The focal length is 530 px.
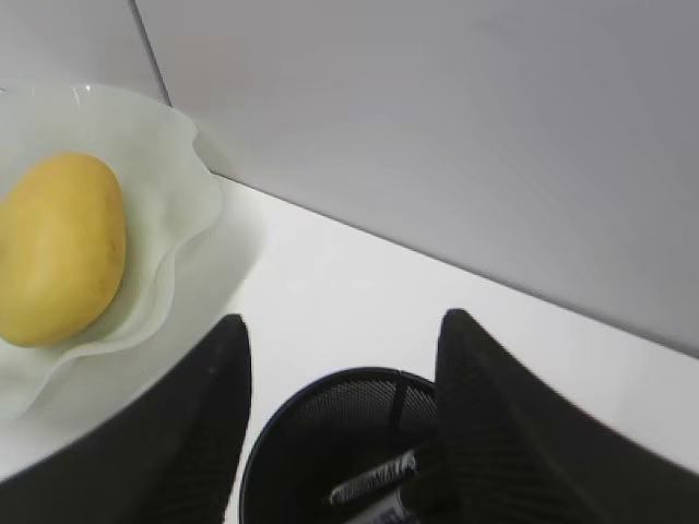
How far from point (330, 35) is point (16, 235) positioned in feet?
0.591

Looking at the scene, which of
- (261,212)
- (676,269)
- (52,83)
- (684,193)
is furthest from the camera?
(52,83)

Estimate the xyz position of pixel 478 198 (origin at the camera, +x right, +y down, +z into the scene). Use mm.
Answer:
(62, -21, 262)

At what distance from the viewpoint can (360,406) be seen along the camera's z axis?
7.25 inches

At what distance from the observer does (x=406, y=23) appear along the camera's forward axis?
8.07 inches

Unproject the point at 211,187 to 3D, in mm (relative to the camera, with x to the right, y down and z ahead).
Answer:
(-78, -30, 298)

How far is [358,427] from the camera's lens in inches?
7.21

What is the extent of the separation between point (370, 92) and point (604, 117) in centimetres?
9.7

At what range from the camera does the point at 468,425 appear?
0.099 metres

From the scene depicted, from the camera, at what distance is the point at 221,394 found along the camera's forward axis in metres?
0.095

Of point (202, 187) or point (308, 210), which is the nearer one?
point (202, 187)

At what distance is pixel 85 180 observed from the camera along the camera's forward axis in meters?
0.288

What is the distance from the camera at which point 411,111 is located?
23.9 centimetres

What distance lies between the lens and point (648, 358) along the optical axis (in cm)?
27.6

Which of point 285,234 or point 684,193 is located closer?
point 684,193

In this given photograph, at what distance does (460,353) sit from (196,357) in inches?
1.91

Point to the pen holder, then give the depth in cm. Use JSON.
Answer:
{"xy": [351, 448], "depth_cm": 18.0}

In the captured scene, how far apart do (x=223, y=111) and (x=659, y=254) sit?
9.12 inches
